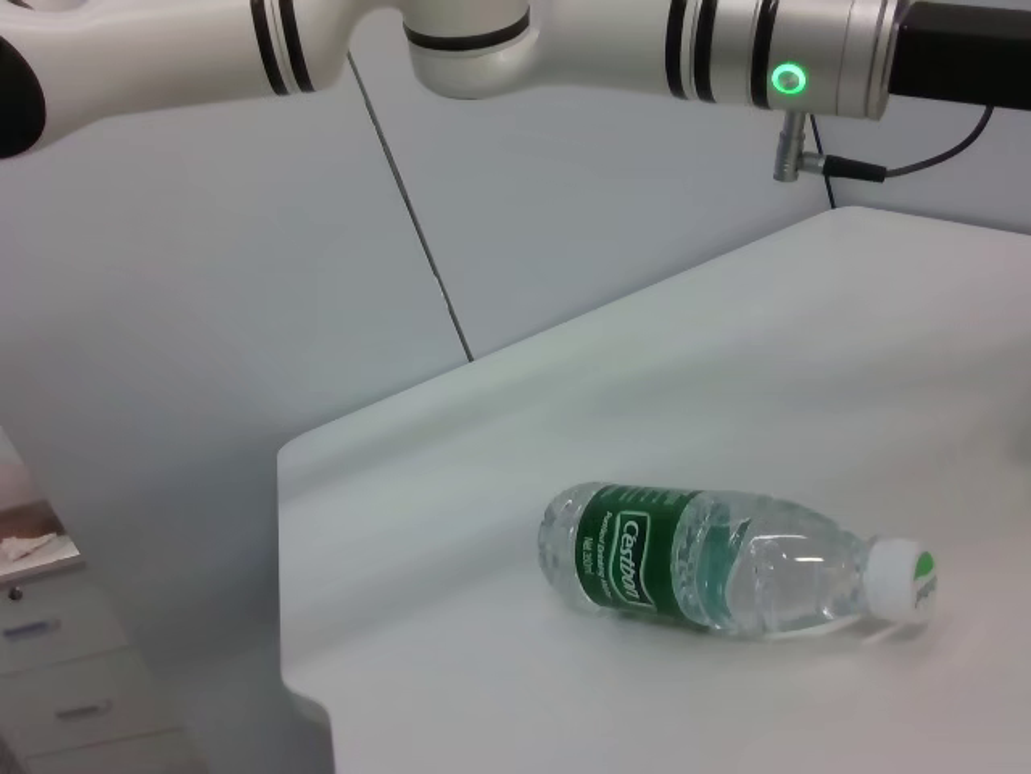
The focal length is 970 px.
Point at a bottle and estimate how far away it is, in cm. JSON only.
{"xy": [735, 563], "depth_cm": 41.3}
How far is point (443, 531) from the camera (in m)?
0.630
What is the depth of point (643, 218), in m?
0.945
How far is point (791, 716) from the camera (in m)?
0.385
